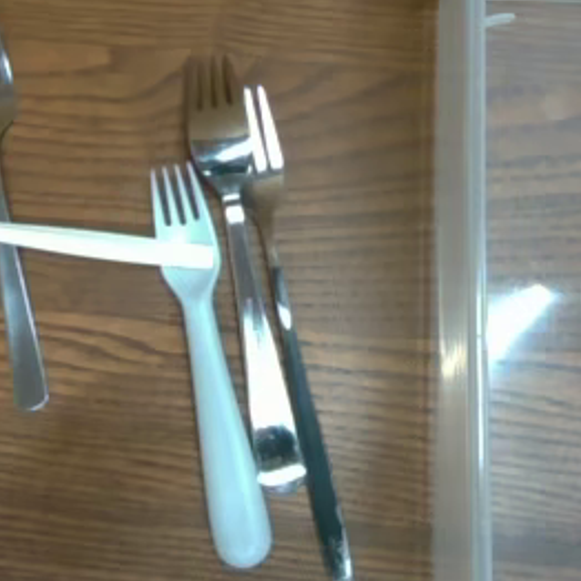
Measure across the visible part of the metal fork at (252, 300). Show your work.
True size ≈ 18.8 cm
Edges: (202, 60), (293, 490)
Size in the image = √((293 − 202)² + (490 − 60)²) = 440 px
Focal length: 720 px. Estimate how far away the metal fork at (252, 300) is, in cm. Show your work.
Depth = focal length × true size / size in the image = 720 × 18.8 / 440 = 30.8 cm
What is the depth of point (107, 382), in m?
0.29
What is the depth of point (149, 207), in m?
0.31
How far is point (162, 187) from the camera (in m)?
0.31
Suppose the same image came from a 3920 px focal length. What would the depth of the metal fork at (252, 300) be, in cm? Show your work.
Depth = focal length × true size / size in the image = 3920 × 18.8 / 440 = 167.5 cm
